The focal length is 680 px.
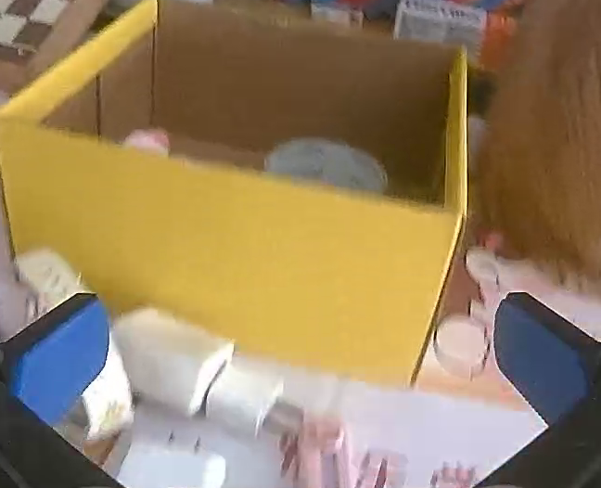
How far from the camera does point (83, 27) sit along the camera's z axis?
599 mm

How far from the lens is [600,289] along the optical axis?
434mm

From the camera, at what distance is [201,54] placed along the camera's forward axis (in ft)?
1.64

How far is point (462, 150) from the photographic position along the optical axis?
0.34 metres

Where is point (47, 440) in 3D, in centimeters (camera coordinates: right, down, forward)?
(-2.7, 2.2, 7.0)

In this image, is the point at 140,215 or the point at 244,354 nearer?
the point at 140,215

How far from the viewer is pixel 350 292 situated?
1.091 ft

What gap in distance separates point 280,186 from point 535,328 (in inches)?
7.85

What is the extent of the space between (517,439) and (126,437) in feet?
0.65

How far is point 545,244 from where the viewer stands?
1.480 ft

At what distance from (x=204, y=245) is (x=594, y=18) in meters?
0.28

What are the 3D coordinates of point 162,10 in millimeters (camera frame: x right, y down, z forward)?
(-103, -171, 485)

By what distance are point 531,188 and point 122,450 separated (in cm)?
30.4

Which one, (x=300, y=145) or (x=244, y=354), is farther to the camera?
(x=300, y=145)

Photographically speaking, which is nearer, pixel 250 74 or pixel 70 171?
pixel 70 171

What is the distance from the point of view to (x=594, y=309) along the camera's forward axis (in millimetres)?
429

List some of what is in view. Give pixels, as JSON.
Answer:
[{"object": "pink soft toy", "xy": [147, 138]}]

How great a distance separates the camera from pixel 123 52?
1.478ft
